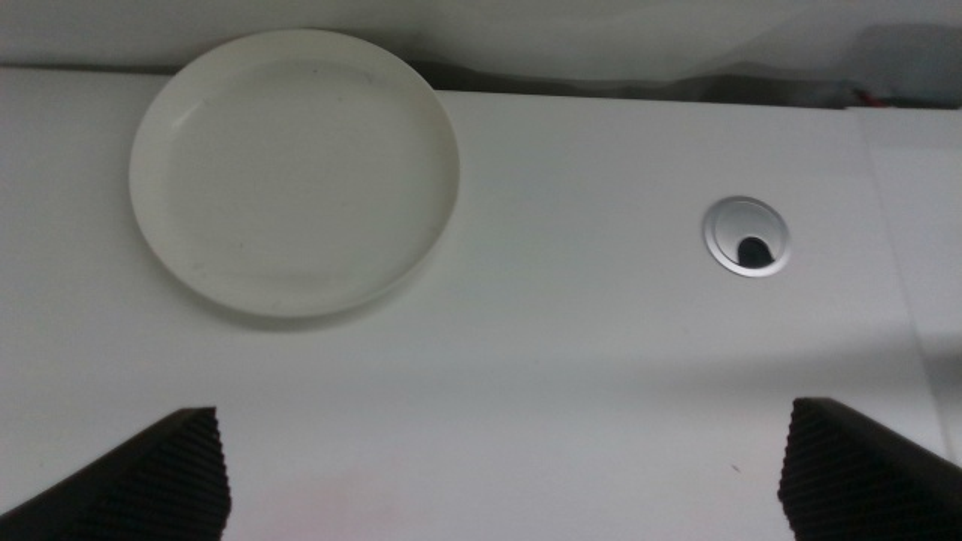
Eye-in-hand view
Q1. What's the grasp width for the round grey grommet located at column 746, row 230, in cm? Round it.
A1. 5 cm.

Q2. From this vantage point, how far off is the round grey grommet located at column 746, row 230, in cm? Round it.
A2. 43 cm.

